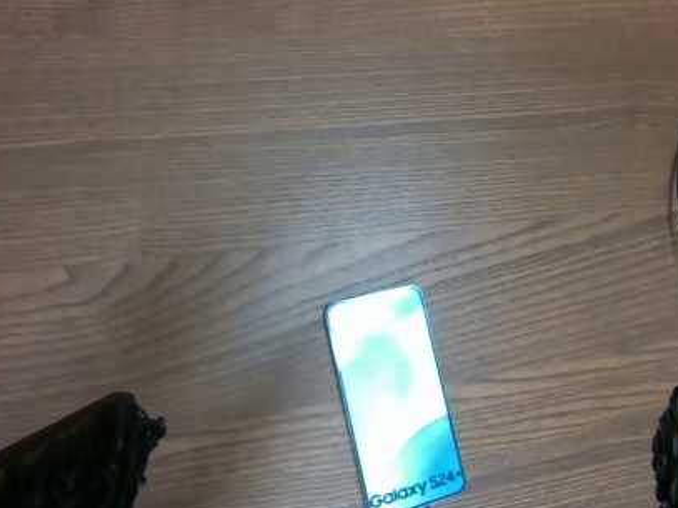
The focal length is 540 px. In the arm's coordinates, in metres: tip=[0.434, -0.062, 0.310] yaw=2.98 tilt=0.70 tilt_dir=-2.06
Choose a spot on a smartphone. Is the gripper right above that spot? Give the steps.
Smartphone: pixel (410, 467)
Where the gripper would land: (292, 363)
Error right in the picture ≈ 0.087 m
Error up in the picture ≈ -0.074 m
Picture right, in the arm's axes = (cos(yaw), sin(yaw)) = (cos(2.98), sin(2.98)) = (-0.987, 0.161)
Picture up, in the arm's axes = (-sin(yaw), cos(yaw)) = (-0.161, -0.987)
Move = error right × picture right + error up × picture up = 0.087 × (-0.987, 0.161) + (-0.074) × (-0.161, -0.987) = (-0.074, 0.087) m
Target = tip + move = (0.434, -0.062) + (-0.074, 0.087) = (0.360, 0.025) m
Distance to move = √((-0.074)² + 0.087²) = 0.114 m
Lined up (within 0.02 m)? 0.114 ≥ 0.02, so no
